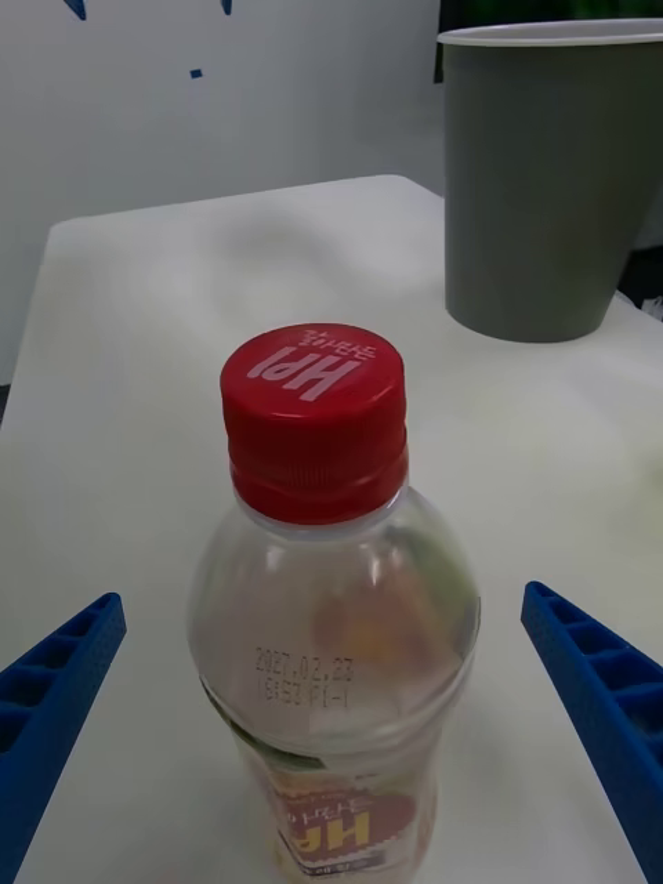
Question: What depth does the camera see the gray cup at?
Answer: 379 millimeters

